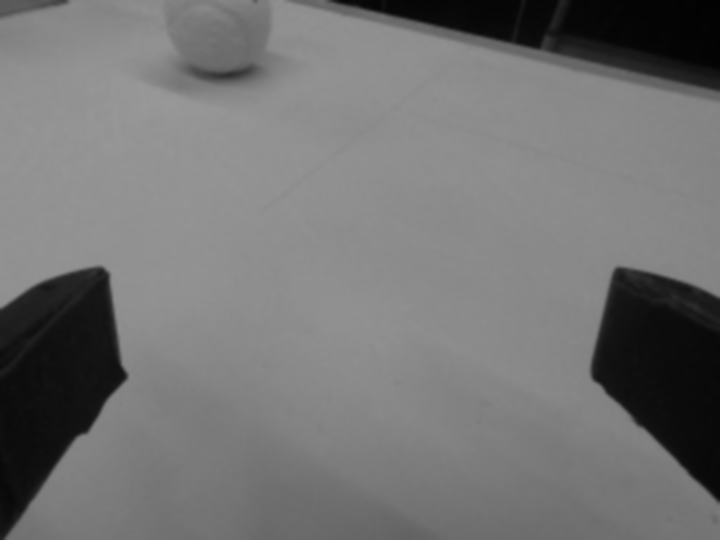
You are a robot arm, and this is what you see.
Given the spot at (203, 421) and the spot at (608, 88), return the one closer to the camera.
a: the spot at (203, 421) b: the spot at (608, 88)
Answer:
a
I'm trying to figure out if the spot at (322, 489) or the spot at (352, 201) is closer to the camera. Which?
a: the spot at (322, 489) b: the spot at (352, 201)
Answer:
a
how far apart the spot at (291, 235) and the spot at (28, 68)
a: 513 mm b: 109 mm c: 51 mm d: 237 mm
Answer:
d
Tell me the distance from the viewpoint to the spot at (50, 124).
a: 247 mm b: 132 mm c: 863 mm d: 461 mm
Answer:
a
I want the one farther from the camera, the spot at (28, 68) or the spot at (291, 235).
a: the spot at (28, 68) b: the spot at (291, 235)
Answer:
a
